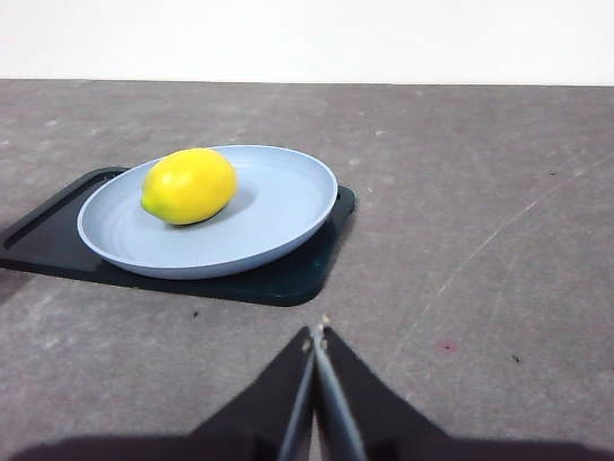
what is distance of the counter at (x=509, y=254) to the camera
[1] 28 inches
[2] 53 inches
[3] 14 inches
=> 3
Let me know the depth of the point at (x=97, y=71).
[1] 56 inches
[2] 19 inches
[3] 33 inches
=> 3
Say which is more distant from the camera: the point at (x=81, y=7) or the point at (x=147, y=201).
[1] the point at (x=81, y=7)
[2] the point at (x=147, y=201)
=> 1
Compared with the point at (x=97, y=187), is the point at (x=196, y=189) farther from the camera?
[1] Yes
[2] No
=> 2
